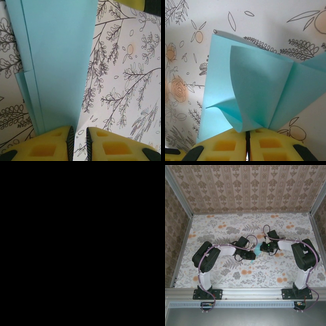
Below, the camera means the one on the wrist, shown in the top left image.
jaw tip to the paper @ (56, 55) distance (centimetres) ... 5.0
